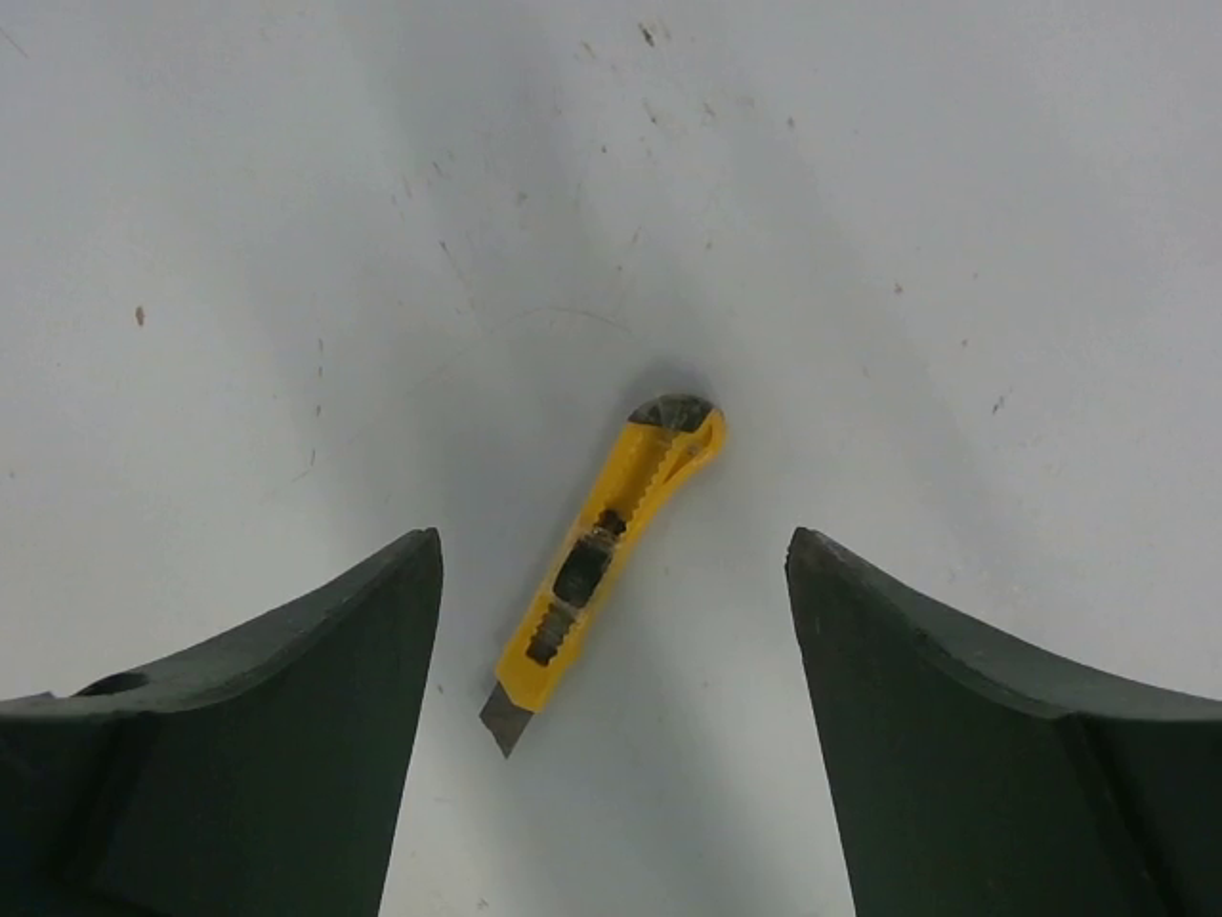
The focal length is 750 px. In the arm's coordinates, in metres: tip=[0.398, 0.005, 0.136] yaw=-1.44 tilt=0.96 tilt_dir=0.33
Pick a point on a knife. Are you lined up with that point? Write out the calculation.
Knife: pixel (606, 558)
Spot straight below the gripper: (711, 525)
Error right in the image ≈ -0.035 m
Error up in the image ≈ -0.011 m
Image right, in the arm's axes = (cos(yaw), sin(yaw)) = (cos(-1.44), sin(-1.44)) = (0.130, -0.991)
Image up, in the arm's axes = (-sin(yaw), cos(yaw)) = (0.991, 0.130)
Move = error right · image right + error up · image up = -0.035 · (0.130, -0.991) + (-0.011) · (0.991, 0.130) = (-0.015, 0.033) m
Target = tip + move = (0.398, 0.005) + (-0.015, 0.033) = (0.383, 0.038) m
Length of the move = √((-0.015)² + 0.033²) = 0.036 m
Lined up (within 0.02 m)? 0.036 ≥ 0.02, so no
